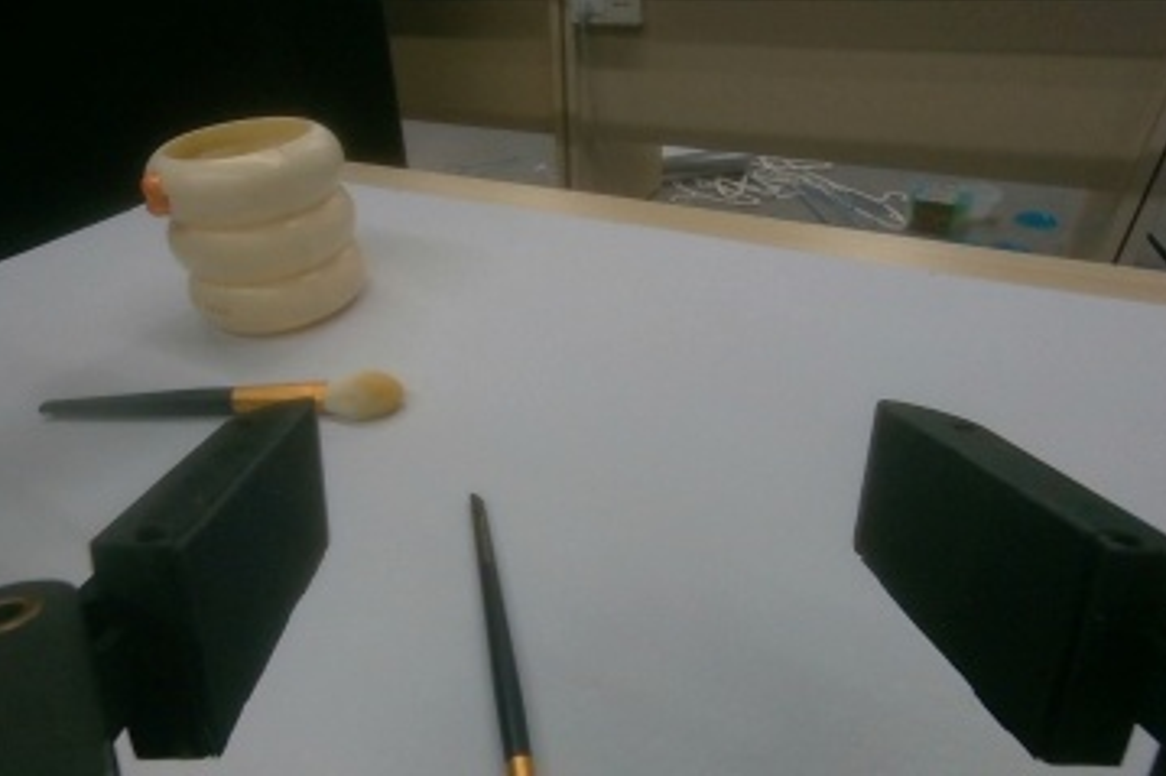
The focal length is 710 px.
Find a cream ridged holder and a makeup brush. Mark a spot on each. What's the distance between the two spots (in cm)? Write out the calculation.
Cream ridged holder: pixel (241, 176), depth: about 34.5 cm
Makeup brush: pixel (355, 397), depth: about 32.2 cm
Difference across the image: about 12.5 cm
Depth difference = 34.5 - 32.2 = 2.3 cm
Straight-line distance = sqrt(difference across the image^2 + depth difference^2) = sqrt(12.5^2 + 2.3^2) = 12.7 cm
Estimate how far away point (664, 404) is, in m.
0.31
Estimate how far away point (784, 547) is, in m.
0.24
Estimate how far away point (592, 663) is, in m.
0.21
